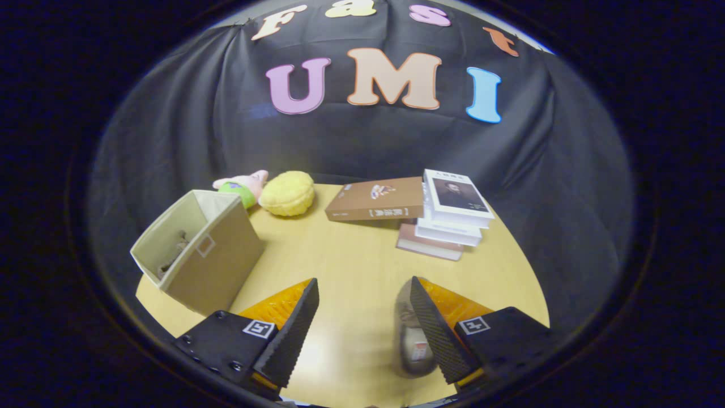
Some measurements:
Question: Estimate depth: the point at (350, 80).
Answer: It's about 21.1 inches away.

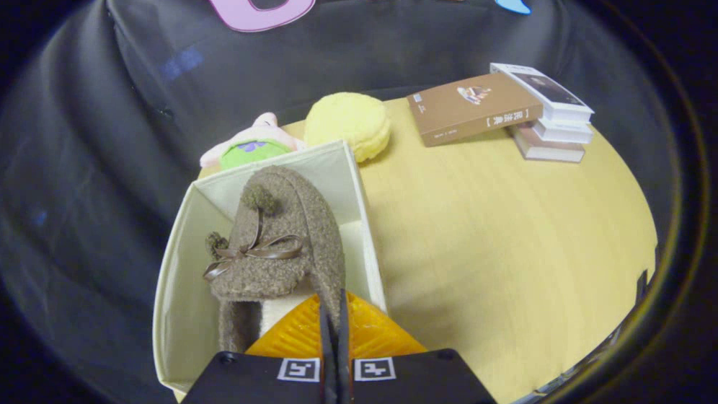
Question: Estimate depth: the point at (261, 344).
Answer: It's about 3.1 inches away.

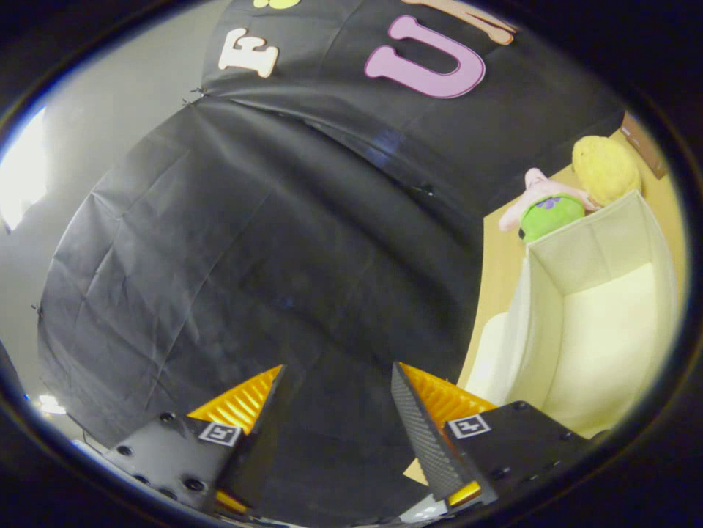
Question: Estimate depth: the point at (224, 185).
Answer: It's about 23.5 inches away.

